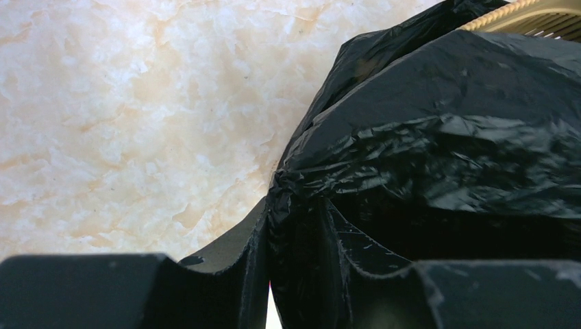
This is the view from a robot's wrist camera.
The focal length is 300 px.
Operator: Let me know the depth of the trash bag at (x=434, y=145). Reply in plain English.
Robot: Looks like 13.5 cm.
Operator: How far is the trash bag at (x=434, y=145) laterally from where the fingertips are? Reply in plain English.
Robot: Probably 6.4 cm right.
